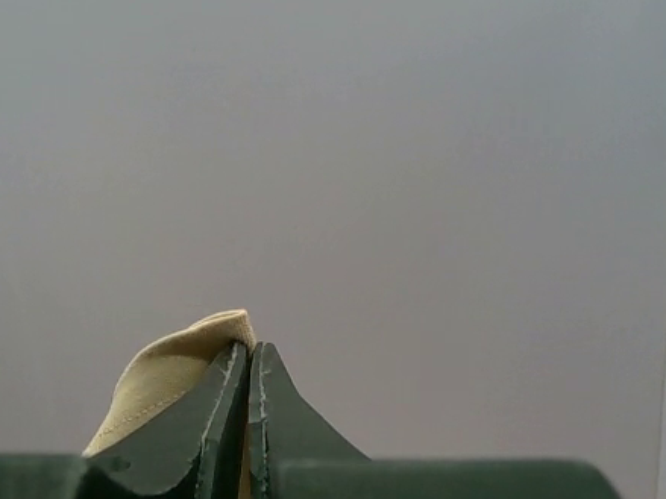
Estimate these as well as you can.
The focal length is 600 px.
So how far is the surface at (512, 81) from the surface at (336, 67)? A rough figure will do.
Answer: I get 18 cm.
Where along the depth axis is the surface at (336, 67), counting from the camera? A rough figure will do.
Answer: It's 65 cm away.
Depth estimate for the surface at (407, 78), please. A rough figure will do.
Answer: That's 65 cm.
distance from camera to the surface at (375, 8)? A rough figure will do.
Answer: It's 63 cm away.
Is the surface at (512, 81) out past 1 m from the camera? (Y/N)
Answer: N.
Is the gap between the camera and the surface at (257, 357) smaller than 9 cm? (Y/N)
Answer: N.
